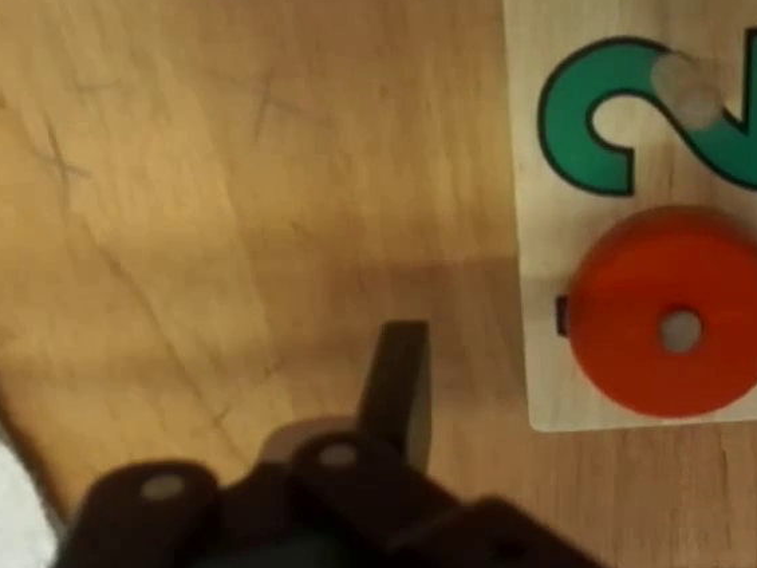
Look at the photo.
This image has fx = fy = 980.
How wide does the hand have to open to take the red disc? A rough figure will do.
0.04 m.
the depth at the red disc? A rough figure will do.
0.16 m.
